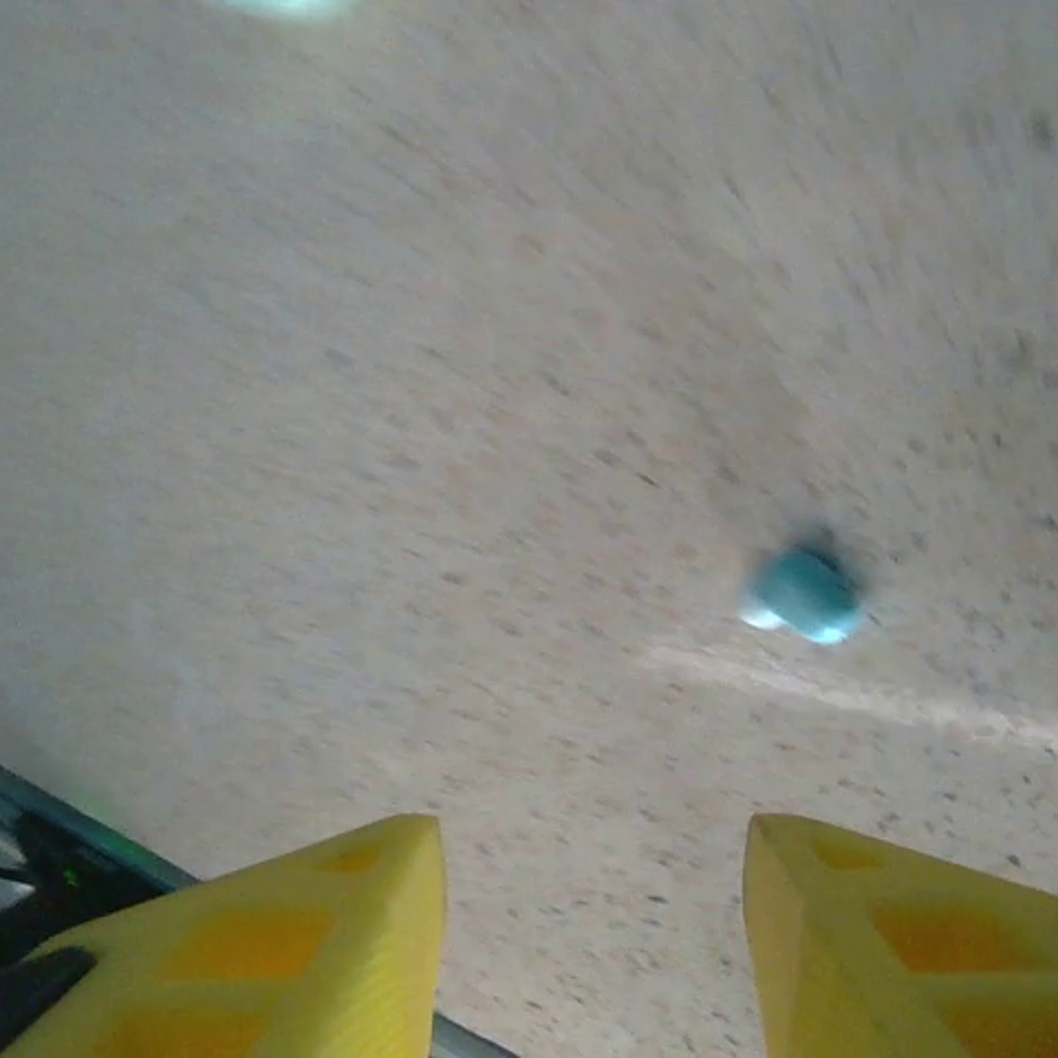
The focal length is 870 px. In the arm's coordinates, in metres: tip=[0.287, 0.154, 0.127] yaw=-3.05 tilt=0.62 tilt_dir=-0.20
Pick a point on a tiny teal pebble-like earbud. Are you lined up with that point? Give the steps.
Tiny teal pebble-like earbud: at (803, 596)
Going straight down, the gripper lands at: (892, 574)
Offset right in the picture ≈ -0.014 m
Offset up in the picture ≈ -0.005 m
Picture right, in the arm's axes = (cos(yaw), sin(yaw)) = (cos(-3.05), sin(-3.05)) = (-0.996, -0.091)
Picture up, in the arm's axes = (-sin(yaw), cos(yaw)) = (0.091, -0.996)
Move = offset right * picture right + offset up * picture up = -0.014 * (-0.996, -0.091) + (-0.005) * (0.091, -0.996) = (0.013, 0.006) m
Goal = tip + move = (0.287, 0.154) + (0.013, 0.006) = (0.300, 0.160) m
Distance to move = sqrt(0.013^2 + 0.006^2) = 0.014 m
Lined up (within 0.02 m)? 0.014 < 0.02, so yes
